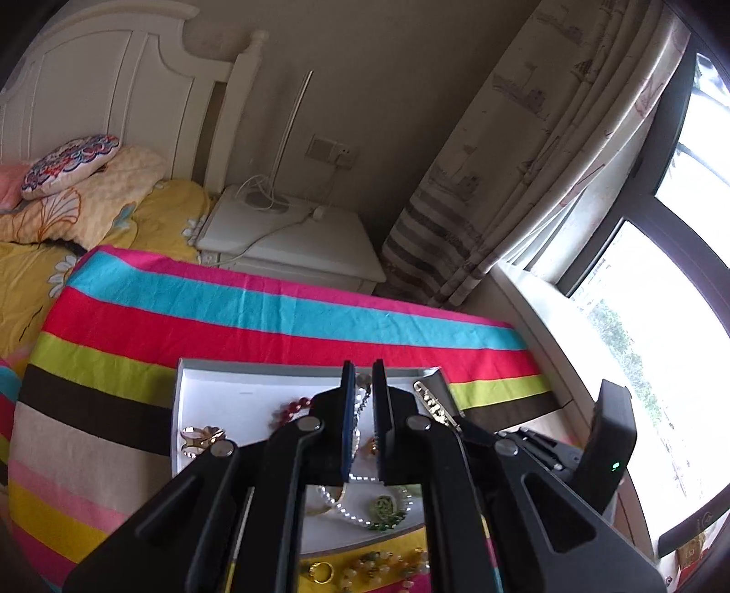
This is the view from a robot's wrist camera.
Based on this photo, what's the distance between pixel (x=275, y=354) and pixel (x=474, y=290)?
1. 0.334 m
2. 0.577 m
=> 2
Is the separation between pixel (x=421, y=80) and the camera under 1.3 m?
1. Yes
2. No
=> 1
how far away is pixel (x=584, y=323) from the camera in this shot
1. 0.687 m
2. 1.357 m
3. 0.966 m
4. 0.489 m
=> 1
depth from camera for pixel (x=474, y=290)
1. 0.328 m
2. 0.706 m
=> 2
